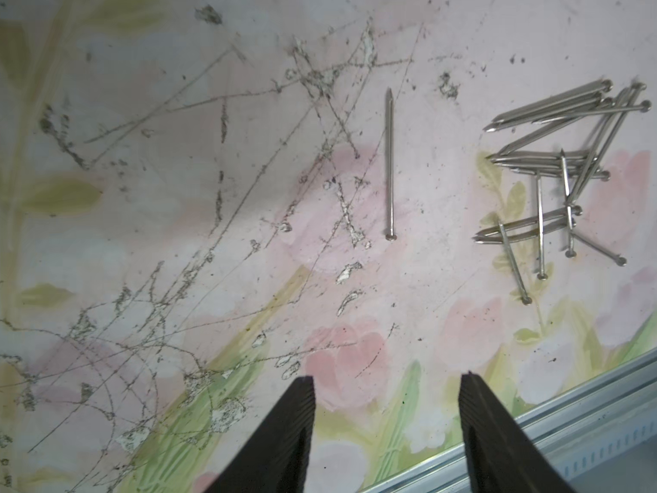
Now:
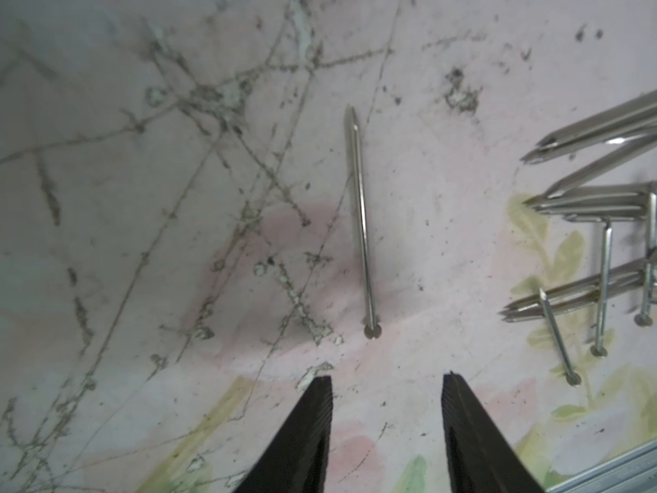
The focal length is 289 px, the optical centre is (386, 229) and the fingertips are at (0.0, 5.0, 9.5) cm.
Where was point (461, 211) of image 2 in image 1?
[448, 159]
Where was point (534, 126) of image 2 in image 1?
[489, 109]
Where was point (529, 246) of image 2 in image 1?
[490, 188]
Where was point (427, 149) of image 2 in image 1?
[429, 117]
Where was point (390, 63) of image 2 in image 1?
[411, 67]
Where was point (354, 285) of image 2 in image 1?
[381, 203]
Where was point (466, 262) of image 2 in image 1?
[451, 196]
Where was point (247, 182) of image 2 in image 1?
[328, 127]
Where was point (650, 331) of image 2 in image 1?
[578, 267]
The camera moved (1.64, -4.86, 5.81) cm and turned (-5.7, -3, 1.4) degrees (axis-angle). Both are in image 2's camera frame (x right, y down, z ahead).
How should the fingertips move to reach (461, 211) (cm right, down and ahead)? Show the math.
Match in image 1: (448, 159)
Lens distortion: small
Corrected for the turn = (448, 159) rotated by (5.7, 3, -1.4) degrees = (464, 125)
Disparity in y = 125 - 211 = -86 px
Pixels from centre = 125 - 229 = -104 px
Depth = (focal length * move down - pixels from centre * move ahead) / disparity = (289 * (-4.86) - (-104) * 5.81) / (-86) = (-1404.54 - (-604.24)) / (-86) = -800.3 / (-86) = 9.3 cm
Right of the camera = (x - centre x) * depth / focal length = (461 - 386) * 9.3 / 289 = 2.4 cm
Down from the camera = (y - centre y) * depth / focal length = (211 - 229) * 9.3 / 289 = -0.6 cm
From the fingertips = (right, down, depth) - fingertips = (2.4, -0.6, 9.3) - (0.0, 5.0, 9.5) = (2.4, -5.6, -0.2) cm
Between the fingers? no
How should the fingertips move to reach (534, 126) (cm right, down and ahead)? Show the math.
Match in image 1: (489, 109)
Lens distortion: small, but non-square pixels can throw off triangulation
Estimated depth: about 9.3 cm
Right of the camera: about 4.8 cm
Down from the camera: about -3.1 cm
From the fingertips = (right, down, depth) - fingertips = (4.8, -3.1, 9.3) - (0.0, 5.0, 9.5) = (4.8, -8.1, -0.2) cm
Between the fingers? no
